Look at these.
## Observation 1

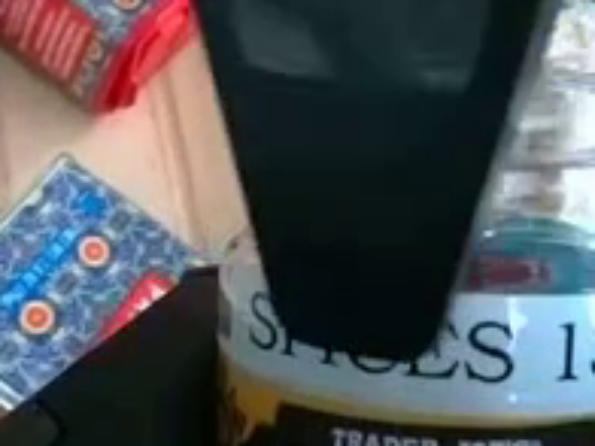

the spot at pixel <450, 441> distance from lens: 7.3 cm
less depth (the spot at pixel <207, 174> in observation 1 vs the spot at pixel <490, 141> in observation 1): the spot at pixel <490, 141> in observation 1
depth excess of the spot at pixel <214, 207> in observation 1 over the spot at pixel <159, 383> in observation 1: 24.5 cm
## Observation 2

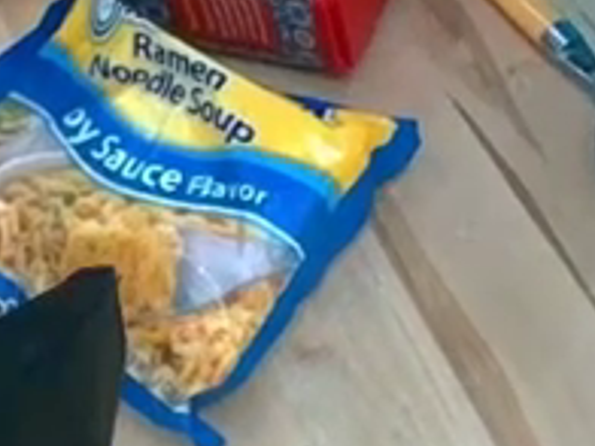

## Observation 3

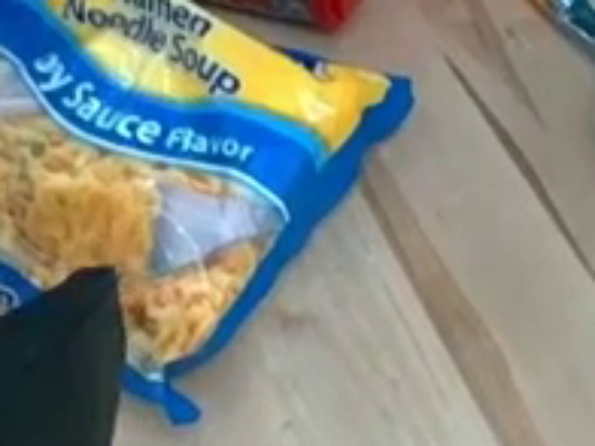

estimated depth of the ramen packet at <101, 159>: 26.1 cm
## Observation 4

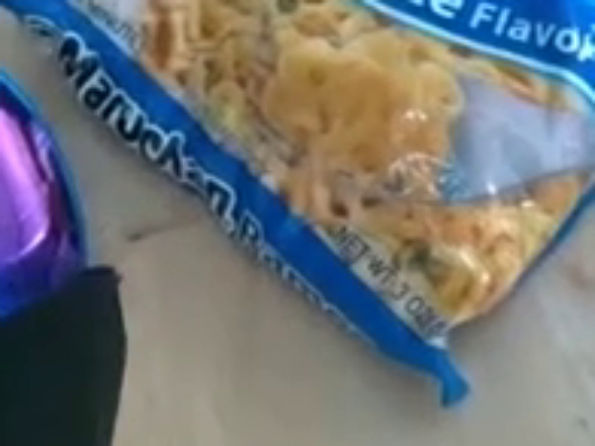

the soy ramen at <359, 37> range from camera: 18.6 cm
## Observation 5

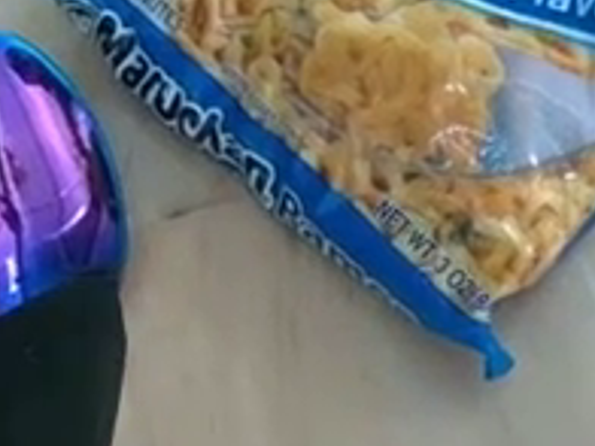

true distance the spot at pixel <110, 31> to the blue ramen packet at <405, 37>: 6.6 cm
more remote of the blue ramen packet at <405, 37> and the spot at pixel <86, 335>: the blue ramen packet at <405, 37>
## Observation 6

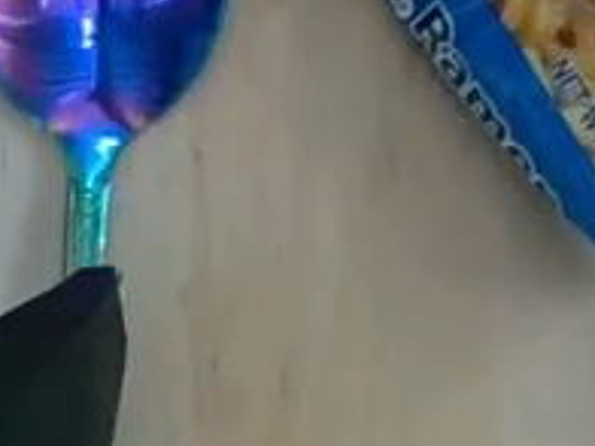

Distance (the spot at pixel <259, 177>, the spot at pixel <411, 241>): 2.7 cm
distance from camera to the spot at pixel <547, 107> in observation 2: 31.2 cm
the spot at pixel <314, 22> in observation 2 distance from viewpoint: 30.9 cm
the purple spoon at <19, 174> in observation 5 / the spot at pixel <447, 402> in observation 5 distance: 9.1 cm
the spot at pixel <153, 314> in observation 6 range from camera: 15.7 cm
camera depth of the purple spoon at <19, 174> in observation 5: 18.9 cm
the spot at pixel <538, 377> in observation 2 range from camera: 26.9 cm
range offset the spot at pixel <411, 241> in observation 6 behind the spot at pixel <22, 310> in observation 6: 6.6 cm
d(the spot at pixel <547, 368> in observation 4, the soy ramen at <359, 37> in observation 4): 7.3 cm
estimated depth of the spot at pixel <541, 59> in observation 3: 29.9 cm
